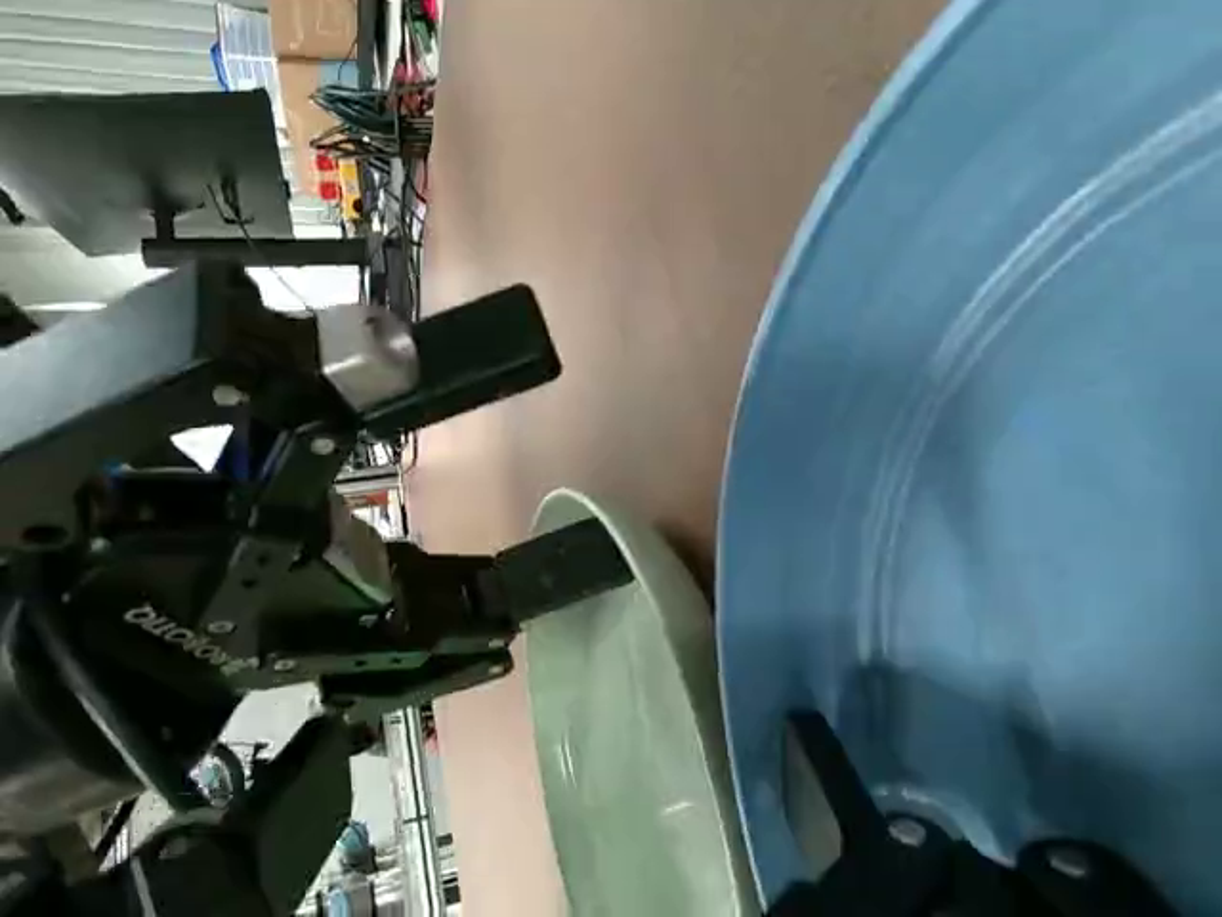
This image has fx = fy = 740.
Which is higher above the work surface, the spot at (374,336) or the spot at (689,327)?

The spot at (374,336)

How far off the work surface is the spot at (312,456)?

Around 100 millimeters

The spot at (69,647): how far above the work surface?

Around 161 millimeters

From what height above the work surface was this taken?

Around 93 millimeters

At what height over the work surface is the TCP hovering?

Around 54 millimeters

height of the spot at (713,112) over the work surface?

Around 0 millimeters

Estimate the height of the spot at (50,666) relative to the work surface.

Around 167 millimeters

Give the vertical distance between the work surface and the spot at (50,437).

Around 146 millimeters

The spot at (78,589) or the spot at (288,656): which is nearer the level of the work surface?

The spot at (288,656)

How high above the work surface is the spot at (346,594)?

Around 98 millimeters

